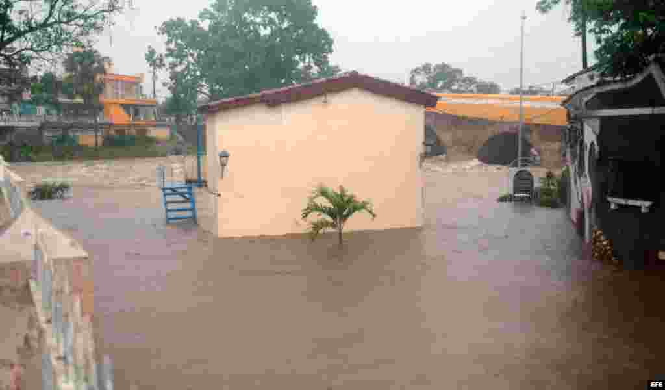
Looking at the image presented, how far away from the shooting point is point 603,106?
471 inches

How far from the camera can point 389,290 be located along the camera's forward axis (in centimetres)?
997

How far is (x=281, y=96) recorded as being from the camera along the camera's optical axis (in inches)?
561

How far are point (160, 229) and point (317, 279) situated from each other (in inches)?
288

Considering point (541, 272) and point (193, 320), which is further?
point (541, 272)

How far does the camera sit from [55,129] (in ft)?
157

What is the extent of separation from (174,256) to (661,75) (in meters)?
10.0

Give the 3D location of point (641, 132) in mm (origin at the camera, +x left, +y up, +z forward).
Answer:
(-5790, 1160, 10742)

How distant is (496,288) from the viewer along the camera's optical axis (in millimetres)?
10047

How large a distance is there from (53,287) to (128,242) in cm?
1306

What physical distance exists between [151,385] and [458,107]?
36.7m

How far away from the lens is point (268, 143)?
14539 mm

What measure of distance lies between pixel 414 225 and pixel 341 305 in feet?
24.3

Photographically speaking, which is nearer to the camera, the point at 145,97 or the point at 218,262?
the point at 218,262

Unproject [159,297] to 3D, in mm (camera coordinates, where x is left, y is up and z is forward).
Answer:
(2899, -1713, 9617)

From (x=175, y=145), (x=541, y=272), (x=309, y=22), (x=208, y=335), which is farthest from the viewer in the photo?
(x=175, y=145)

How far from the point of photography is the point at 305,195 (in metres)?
15.0

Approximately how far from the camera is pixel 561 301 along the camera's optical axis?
924 centimetres

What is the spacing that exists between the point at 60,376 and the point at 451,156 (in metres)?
39.8

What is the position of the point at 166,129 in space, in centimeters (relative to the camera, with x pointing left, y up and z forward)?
(1621, 644, 5609)

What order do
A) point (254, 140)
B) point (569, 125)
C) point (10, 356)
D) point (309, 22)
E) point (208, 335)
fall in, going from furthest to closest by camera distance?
point (309, 22), point (569, 125), point (254, 140), point (208, 335), point (10, 356)

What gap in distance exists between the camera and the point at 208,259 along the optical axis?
1240 cm

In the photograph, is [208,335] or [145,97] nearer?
[208,335]
